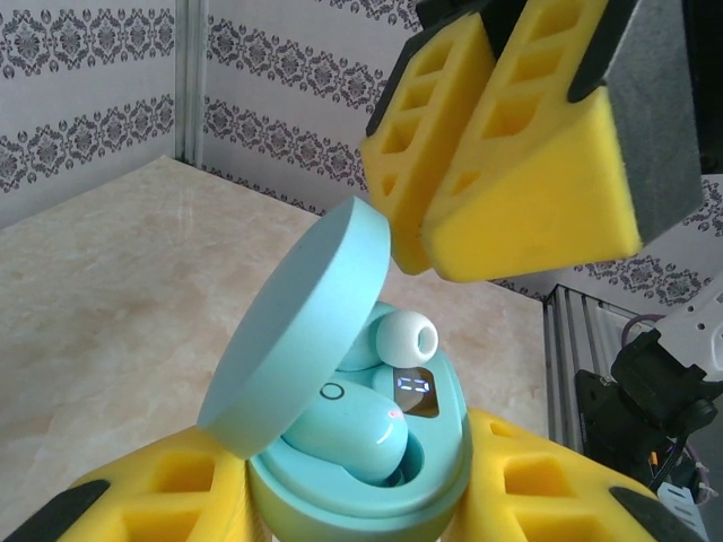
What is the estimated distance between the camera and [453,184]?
86 mm

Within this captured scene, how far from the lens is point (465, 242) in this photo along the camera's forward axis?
0.08 metres

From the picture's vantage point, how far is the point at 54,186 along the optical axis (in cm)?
61.8

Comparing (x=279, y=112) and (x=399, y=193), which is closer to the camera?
(x=399, y=193)

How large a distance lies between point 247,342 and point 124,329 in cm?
46.1

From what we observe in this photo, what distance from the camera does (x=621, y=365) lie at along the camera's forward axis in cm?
44.9

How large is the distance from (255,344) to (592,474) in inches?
2.12

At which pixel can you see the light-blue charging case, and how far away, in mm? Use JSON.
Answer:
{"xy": [443, 446], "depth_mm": 72}

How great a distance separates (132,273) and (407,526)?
1.827 ft

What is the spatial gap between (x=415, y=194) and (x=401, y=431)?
0.171ft

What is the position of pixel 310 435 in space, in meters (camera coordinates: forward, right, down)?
(0.068, -0.007, 0.025)

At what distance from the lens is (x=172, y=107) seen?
0.79 metres

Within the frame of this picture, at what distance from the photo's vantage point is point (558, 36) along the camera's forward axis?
84mm

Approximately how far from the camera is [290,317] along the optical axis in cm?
6.1

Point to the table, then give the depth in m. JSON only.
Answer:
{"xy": [102, 294], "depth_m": 0.505}

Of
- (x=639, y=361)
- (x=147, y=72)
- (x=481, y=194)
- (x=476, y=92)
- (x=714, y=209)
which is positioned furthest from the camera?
(x=147, y=72)

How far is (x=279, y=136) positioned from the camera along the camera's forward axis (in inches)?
31.16

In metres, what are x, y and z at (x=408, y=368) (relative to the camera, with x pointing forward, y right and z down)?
(0.092, 0.011, 0.019)

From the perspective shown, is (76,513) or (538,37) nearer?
(76,513)
